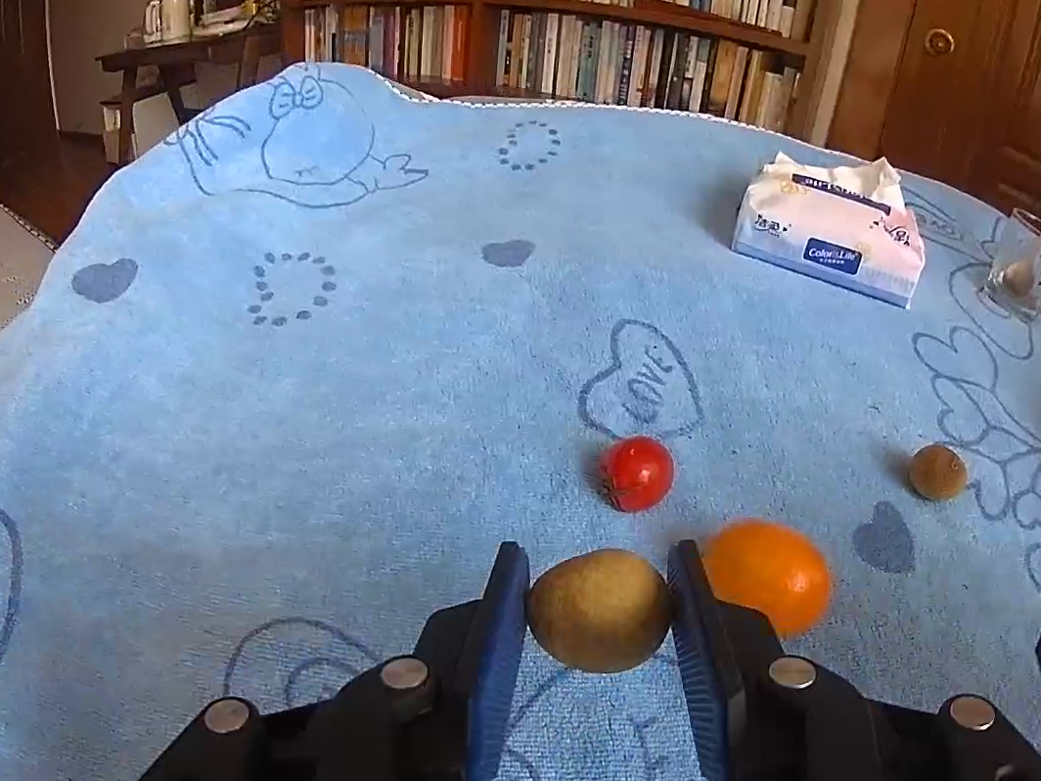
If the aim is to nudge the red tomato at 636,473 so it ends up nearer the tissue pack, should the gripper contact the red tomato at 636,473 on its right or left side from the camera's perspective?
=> Left
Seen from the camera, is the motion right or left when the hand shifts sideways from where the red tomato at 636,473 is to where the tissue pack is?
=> Right
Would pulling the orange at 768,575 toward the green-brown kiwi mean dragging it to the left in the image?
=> Yes
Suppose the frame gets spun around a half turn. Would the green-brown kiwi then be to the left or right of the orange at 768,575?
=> Right
